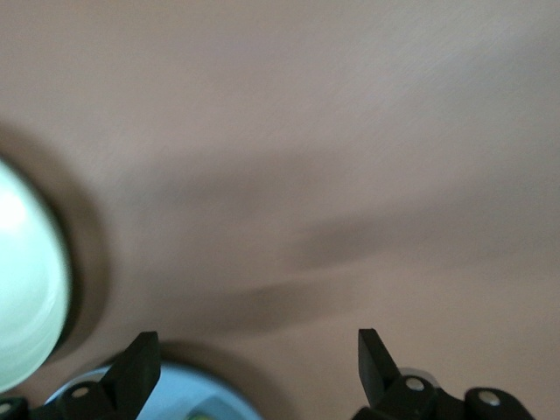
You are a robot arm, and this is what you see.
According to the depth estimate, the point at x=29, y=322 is 0.251 meters from the camera.
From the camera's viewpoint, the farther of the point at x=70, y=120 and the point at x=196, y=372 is the point at x=196, y=372.
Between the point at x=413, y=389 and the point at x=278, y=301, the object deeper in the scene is the point at x=278, y=301.
